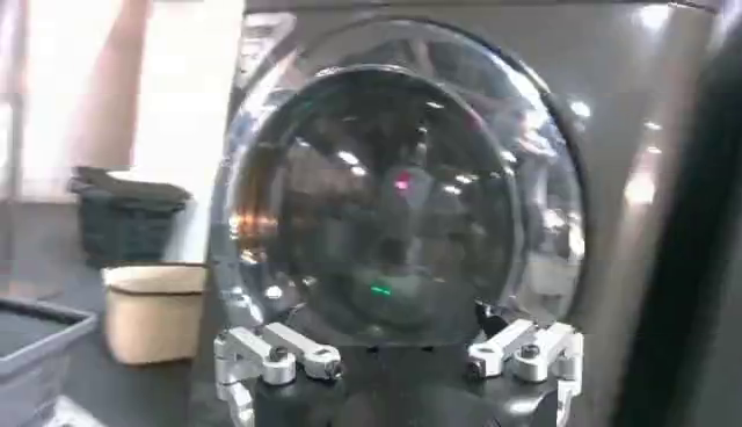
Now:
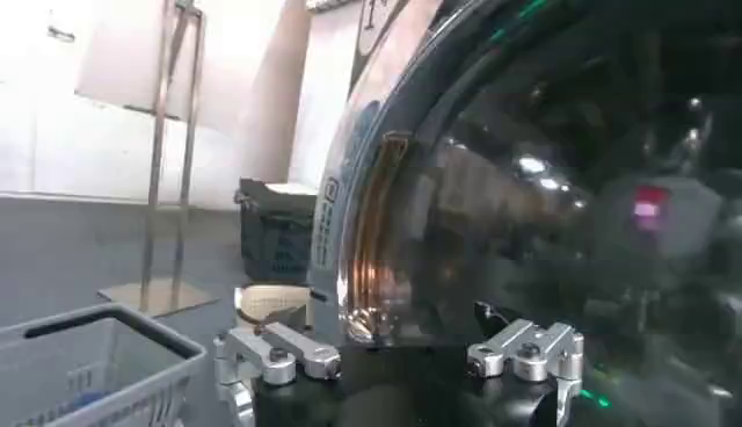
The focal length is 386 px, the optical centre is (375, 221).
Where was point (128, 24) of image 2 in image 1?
out of view
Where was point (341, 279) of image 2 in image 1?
[234, 234]
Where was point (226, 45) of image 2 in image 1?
[65, 28]
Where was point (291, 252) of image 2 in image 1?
[142, 240]
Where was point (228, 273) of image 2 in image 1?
[68, 267]
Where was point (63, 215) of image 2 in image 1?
out of view
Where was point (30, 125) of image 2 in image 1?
out of view
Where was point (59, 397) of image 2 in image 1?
out of view
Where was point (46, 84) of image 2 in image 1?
out of view
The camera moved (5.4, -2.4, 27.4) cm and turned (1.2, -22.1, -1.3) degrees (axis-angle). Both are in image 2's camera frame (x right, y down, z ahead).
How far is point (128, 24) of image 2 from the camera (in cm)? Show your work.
Match in image 1: out of view, so can't triangulate
Depth by eye ≈ 117.5 cm
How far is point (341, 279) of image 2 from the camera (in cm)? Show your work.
Match in image 1: (234, 234)
Lens distortion: small
With the camera's turn undone = (234, 234) rotated by (-1.2, 22.1, 1.3) degrees = (388, 240)
Parallax in x = 388 - 341 = 47 px
Pixels from centre = 388 - 375 = 13 px
Depth = (focal length * move right - pixels from centre * move ahead) / parallax = (386 * 5.4 - 13 * 27.4) / 47 = (2084.4 - 356.2) / 47 = 1728.2 / 47 = 36.8 cm
